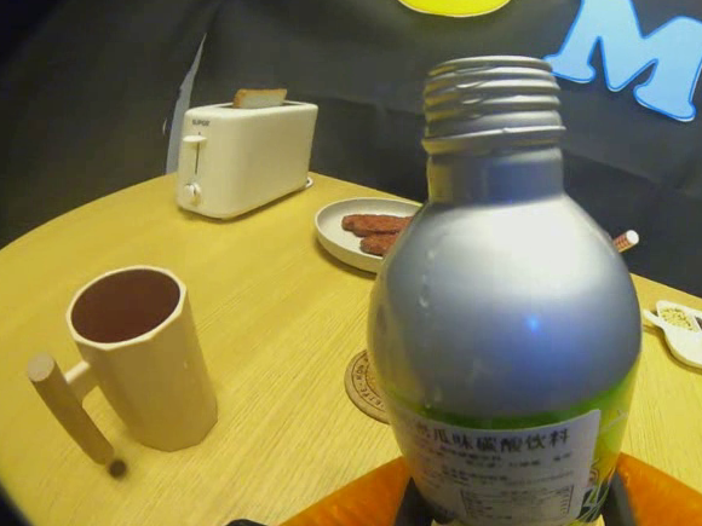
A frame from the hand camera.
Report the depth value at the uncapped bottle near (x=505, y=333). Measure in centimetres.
Approximately 6.2 centimetres.
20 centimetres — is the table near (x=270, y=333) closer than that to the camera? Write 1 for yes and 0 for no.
0
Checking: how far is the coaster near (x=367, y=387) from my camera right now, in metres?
Approximately 0.288 metres.
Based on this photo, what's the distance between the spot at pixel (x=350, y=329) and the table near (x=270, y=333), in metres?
Approximately 0.074 metres.
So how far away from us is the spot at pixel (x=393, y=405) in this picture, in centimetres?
Approximately 8.4 centimetres.
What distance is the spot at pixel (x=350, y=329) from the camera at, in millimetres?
Approximately 359 millimetres.
